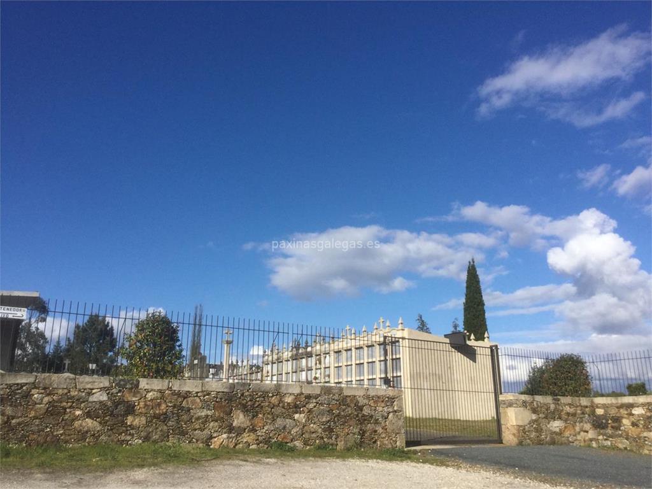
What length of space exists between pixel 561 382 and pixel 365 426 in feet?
22.4

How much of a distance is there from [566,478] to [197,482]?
616 cm

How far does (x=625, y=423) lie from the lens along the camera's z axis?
13.2 m

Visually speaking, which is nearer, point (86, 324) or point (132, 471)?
point (132, 471)

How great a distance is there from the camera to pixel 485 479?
26.4 feet

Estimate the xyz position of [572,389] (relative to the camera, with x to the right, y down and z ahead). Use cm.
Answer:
(701, 413, 1417)

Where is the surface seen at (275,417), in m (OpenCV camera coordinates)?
(-0.99, 3.38, 9.74)

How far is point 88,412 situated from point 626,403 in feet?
42.6

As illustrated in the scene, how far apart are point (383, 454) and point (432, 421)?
4.54 m

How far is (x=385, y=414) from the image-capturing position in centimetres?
1104

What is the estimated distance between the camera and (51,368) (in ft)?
27.2

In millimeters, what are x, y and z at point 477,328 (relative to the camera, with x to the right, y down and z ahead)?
(8285, 4622, 27328)

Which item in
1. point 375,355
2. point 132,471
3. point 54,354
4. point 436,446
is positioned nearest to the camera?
point 132,471

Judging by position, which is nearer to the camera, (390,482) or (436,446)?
(390,482)

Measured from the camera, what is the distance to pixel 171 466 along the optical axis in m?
7.36

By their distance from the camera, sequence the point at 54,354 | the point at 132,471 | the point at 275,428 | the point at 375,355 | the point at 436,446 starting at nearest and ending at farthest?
the point at 132,471
the point at 54,354
the point at 275,428
the point at 436,446
the point at 375,355

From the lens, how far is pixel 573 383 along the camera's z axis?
46.5ft

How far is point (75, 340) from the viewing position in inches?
325

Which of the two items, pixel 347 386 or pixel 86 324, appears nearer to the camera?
pixel 86 324

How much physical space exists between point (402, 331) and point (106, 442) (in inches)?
500

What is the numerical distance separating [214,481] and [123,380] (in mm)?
2930

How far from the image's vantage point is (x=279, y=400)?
32.4 feet

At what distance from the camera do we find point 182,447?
8.60m
